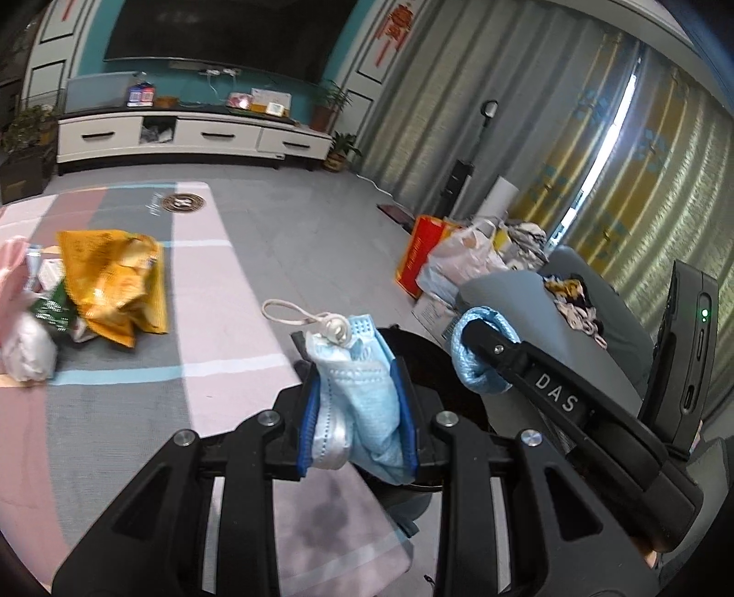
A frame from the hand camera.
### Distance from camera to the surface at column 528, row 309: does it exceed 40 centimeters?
Yes.

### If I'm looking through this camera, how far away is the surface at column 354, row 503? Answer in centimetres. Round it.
I'd say 19 centimeters.

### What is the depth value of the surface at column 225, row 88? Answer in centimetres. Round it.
Estimated at 144 centimeters.

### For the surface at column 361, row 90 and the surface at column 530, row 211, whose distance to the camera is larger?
Probably the surface at column 361, row 90.

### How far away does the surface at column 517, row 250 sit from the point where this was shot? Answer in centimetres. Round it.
It's roughly 115 centimeters from the lens.

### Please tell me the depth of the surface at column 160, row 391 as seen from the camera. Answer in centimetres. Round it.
I'd say 20 centimeters.

